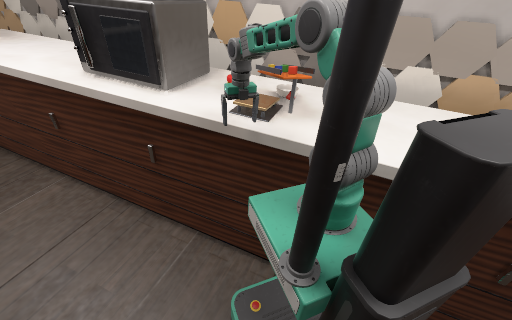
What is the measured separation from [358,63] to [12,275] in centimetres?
202.7

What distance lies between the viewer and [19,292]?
1.309 metres

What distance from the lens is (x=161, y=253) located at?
5.072 ft

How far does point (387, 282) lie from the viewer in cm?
36.8

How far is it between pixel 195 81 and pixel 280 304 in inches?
50.55

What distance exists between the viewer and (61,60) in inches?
65.68

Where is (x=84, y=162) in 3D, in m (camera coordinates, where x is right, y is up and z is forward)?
(-1.275, -0.019, 1.791)

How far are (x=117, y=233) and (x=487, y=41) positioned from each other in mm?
2488

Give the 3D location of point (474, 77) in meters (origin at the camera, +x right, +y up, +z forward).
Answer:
(1.254, 0.474, 1.383)

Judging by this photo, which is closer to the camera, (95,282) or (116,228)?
(95,282)

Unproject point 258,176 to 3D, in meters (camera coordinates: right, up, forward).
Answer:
(0.012, -0.079, 1.160)

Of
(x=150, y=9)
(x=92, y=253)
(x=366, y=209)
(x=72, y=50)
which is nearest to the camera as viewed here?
(x=366, y=209)

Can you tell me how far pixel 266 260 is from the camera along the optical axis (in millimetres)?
1548

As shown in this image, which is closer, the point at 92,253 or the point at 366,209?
the point at 366,209

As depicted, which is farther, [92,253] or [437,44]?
[92,253]

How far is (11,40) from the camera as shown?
2080mm

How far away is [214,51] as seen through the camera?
1.945 metres

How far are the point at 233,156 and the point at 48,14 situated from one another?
2.823 metres

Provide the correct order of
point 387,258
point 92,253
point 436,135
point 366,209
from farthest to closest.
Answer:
point 92,253 > point 366,209 > point 387,258 > point 436,135

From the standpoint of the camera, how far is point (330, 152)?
1.061 feet

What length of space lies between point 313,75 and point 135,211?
1.657m

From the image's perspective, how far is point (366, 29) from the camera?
0.239 m

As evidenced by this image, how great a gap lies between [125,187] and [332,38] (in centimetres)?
173.2
